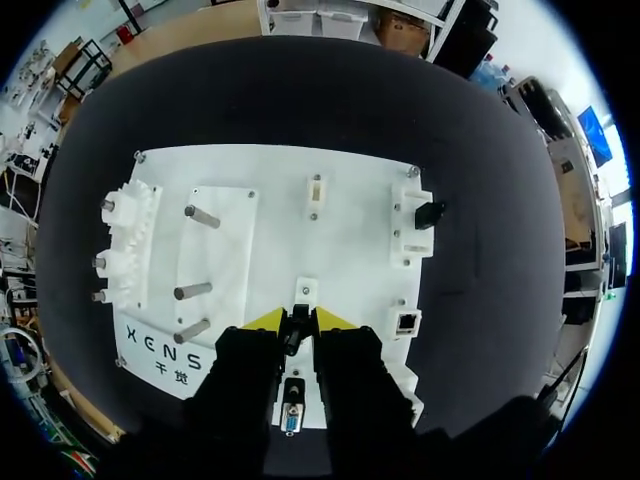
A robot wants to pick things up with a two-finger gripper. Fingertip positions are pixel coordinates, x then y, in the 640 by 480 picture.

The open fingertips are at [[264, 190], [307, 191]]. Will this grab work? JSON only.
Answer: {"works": false, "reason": "finger_hits_object"}

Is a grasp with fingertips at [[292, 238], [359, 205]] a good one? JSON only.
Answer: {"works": false, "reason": "misses"}

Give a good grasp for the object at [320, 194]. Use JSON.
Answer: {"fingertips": [[293, 197], [336, 199]]}

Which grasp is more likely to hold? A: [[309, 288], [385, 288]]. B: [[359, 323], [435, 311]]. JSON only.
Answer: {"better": "B", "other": "misses"}

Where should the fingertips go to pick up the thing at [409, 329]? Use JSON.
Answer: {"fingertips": [[375, 323], [423, 318]]}

